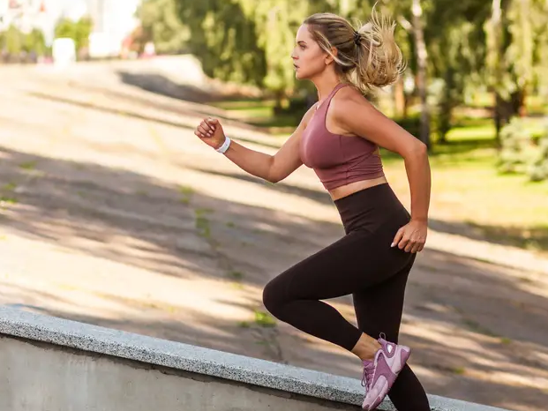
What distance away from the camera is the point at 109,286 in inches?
327

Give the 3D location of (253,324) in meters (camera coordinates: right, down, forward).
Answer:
(-0.14, 0.84, 7.93)

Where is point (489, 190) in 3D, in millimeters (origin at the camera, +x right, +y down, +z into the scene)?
(4505, -305, 23303)

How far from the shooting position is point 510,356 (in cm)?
822

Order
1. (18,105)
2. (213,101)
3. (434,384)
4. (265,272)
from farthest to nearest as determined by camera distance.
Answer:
1. (213,101)
2. (18,105)
3. (265,272)
4. (434,384)

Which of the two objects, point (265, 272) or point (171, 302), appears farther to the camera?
point (265, 272)

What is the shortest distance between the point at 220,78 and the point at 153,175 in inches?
1241

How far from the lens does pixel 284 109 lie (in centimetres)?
5329

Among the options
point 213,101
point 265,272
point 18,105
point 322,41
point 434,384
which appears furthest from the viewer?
point 213,101

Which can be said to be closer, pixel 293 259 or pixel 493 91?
pixel 293 259

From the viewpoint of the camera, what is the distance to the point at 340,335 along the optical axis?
4.01 meters

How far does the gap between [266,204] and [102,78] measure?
55971 millimetres

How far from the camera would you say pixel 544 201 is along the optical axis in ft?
70.7

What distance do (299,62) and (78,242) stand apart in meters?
6.38

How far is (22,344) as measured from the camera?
4.61 m

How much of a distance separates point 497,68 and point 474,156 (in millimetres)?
5071

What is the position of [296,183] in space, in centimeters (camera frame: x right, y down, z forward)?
(42, -43, 2131)

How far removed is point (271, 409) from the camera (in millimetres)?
4809

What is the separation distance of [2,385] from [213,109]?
162 feet

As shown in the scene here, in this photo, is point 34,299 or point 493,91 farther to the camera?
point 493,91

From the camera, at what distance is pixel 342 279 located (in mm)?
3932

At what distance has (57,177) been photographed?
14.9 metres

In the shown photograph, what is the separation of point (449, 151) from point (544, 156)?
29.3 ft
